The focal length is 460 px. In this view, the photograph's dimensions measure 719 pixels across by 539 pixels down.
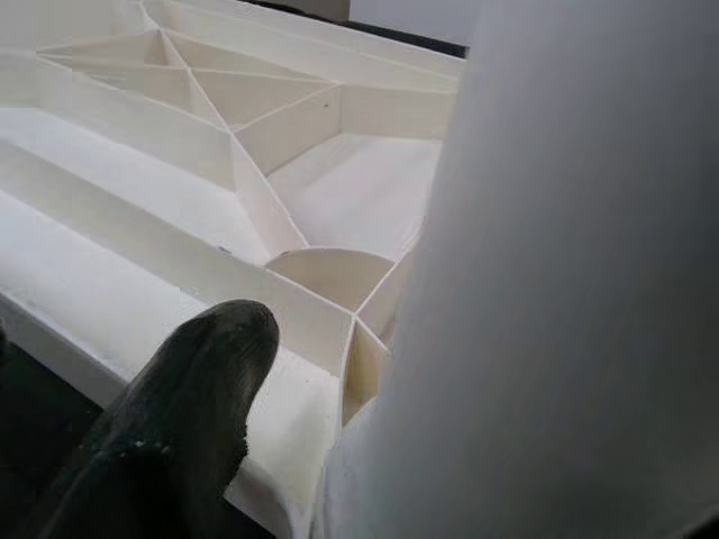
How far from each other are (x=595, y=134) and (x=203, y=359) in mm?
61

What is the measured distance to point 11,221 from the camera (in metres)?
0.166

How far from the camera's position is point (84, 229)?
0.162 m

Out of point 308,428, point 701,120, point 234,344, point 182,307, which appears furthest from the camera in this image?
point 182,307

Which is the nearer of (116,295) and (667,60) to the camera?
(667,60)

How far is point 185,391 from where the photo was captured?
0.206 ft

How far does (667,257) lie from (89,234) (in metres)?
0.172

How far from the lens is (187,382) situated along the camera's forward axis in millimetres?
64

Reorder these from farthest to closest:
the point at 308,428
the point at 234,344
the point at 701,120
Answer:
the point at 308,428
the point at 234,344
the point at 701,120

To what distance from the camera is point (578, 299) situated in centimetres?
5.3

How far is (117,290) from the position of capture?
14.2cm

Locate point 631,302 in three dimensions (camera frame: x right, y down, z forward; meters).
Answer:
(0.037, 0.005, 0.061)

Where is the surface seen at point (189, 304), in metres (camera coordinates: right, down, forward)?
(-0.056, 0.014, 0.148)

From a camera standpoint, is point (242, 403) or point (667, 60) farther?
point (242, 403)

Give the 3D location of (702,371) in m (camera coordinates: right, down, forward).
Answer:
(0.043, 0.014, 0.057)

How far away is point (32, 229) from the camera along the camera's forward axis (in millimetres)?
164

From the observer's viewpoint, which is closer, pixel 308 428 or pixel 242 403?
pixel 242 403

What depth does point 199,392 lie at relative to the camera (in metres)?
0.064

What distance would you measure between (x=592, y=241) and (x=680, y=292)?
10mm

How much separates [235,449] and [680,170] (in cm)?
7.2

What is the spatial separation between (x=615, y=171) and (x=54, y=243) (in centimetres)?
17.4

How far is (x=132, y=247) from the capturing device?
0.152m

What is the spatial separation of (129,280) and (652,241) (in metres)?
0.144
